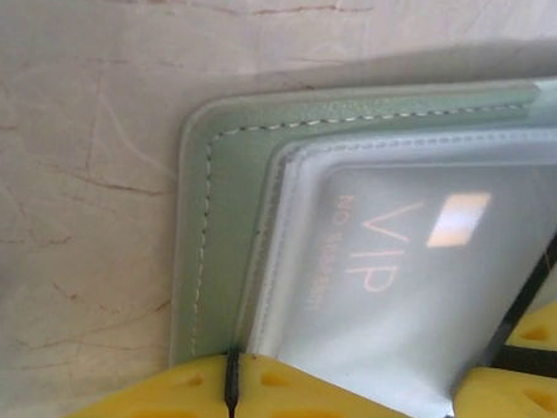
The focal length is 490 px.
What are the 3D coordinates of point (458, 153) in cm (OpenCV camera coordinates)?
(2.9, -0.9, 8.1)

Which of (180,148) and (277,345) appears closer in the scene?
(180,148)

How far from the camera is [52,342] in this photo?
69mm

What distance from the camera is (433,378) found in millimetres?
117

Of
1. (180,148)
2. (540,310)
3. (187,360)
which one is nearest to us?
(180,148)

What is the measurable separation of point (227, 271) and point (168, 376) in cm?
2.0

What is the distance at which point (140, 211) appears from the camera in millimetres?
63

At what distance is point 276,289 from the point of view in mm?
82

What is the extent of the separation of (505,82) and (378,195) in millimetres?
28

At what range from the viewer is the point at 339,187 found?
74mm

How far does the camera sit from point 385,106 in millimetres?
71

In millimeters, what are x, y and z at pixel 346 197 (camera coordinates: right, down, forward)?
(10, -2, 76)

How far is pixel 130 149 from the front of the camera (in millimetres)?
56

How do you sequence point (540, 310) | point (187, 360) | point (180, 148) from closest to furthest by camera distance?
point (180, 148) < point (187, 360) < point (540, 310)

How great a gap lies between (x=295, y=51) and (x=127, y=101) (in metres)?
0.022

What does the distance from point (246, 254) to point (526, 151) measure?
55mm

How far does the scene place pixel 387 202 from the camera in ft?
0.264

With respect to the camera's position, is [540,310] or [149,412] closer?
[149,412]

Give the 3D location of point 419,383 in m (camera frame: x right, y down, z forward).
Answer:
(0.032, 0.040, 0.117)

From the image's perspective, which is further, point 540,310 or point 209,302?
point 540,310

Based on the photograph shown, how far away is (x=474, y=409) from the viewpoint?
11.3 cm

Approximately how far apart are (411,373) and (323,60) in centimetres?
8.0

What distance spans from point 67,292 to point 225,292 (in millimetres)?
24
